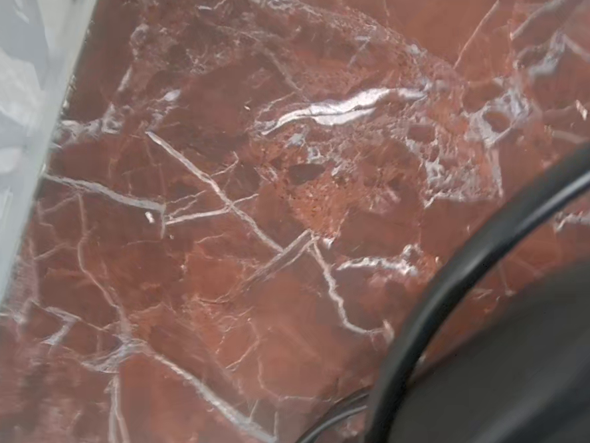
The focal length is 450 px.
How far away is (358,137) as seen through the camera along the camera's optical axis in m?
0.328

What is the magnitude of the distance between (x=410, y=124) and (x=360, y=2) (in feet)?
0.335

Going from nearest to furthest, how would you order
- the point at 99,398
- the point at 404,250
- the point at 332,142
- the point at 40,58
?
1. the point at 404,250
2. the point at 332,142
3. the point at 99,398
4. the point at 40,58

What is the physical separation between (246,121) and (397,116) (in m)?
0.116

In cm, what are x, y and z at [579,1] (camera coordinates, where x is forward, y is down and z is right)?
(29.2, -15.2, 21.0)

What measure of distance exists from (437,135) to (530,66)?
0.273ft

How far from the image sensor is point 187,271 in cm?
35.1

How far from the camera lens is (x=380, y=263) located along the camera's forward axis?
1.015 ft

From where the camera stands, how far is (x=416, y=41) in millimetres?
325

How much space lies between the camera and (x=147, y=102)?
1.259ft

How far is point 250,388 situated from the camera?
0.324 m

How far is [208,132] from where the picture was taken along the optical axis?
14.33 inches

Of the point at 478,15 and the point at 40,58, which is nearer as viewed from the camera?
the point at 478,15

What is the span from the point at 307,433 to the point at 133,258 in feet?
0.589

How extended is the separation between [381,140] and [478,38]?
0.103 m

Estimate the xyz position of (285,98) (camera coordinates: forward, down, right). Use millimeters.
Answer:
(349, -88, -4)

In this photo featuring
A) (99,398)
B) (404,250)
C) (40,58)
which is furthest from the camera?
(40,58)

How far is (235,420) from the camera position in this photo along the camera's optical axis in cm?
32.4

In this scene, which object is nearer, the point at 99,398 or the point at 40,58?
the point at 99,398

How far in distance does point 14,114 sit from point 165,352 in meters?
0.261

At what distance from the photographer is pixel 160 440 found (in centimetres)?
33.8

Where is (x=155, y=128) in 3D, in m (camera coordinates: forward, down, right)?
(0.378, -0.069, -0.104)
